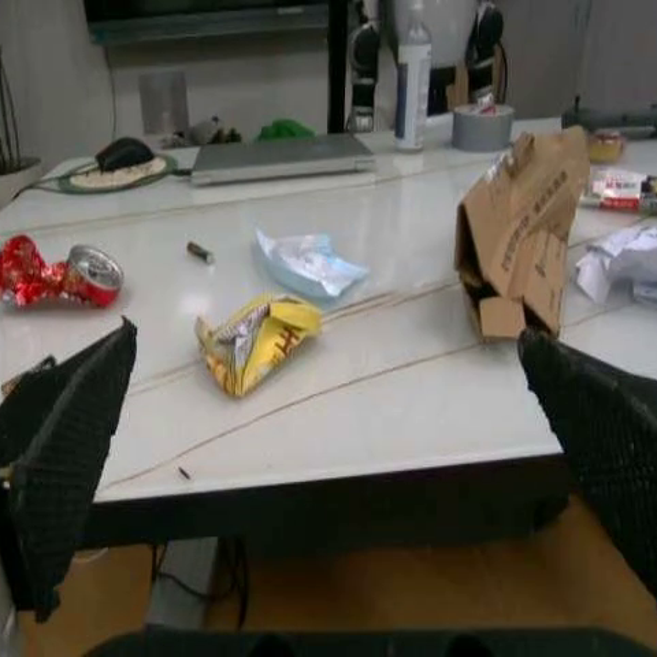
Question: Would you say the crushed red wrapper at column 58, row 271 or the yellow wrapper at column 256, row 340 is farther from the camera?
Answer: The crushed red wrapper.

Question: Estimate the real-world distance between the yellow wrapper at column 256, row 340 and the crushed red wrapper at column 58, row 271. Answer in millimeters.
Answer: Around 241 millimeters.

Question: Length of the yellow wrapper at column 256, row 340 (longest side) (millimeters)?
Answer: Around 96 millimeters.

